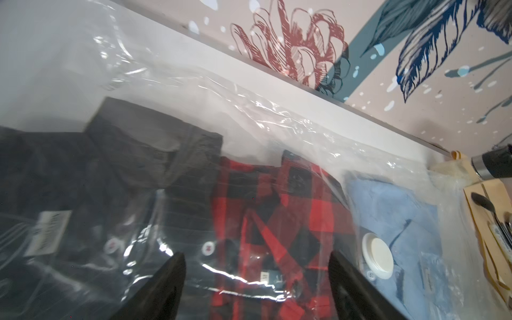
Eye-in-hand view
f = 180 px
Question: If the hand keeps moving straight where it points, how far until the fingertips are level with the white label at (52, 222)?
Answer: 4.5 cm

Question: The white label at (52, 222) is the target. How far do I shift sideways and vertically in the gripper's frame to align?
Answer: left 16.5 cm, then down 2.3 cm

